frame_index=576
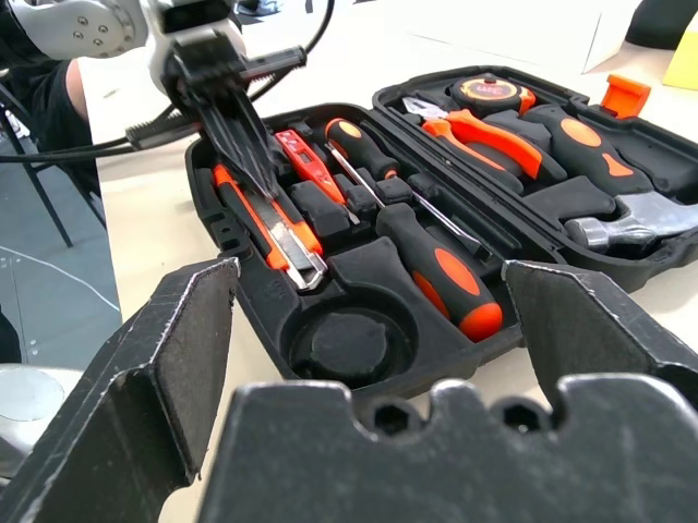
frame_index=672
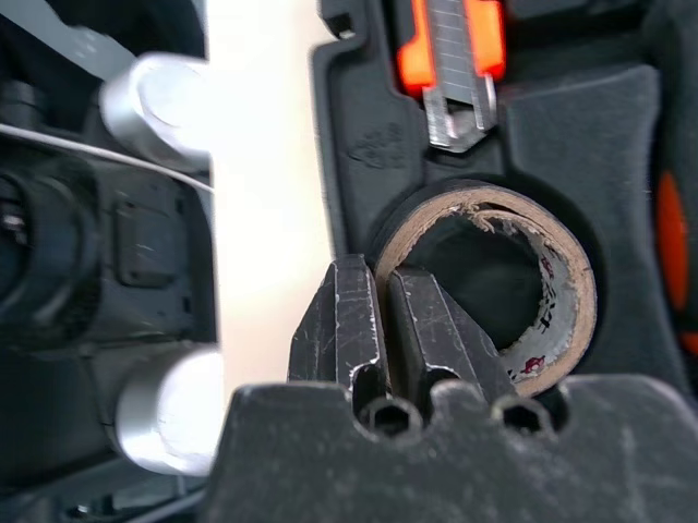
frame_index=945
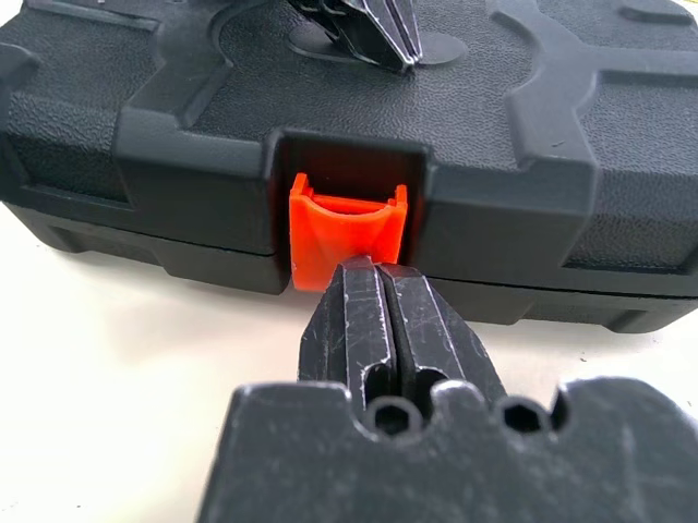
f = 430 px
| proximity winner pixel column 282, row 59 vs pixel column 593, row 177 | Pixel column 593, row 177 |
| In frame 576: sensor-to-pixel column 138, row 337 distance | 6.3cm |
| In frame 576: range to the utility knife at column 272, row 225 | 23.9cm |
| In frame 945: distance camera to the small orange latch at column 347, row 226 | 9.2cm |
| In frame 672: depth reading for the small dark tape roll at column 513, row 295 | 10.7cm |
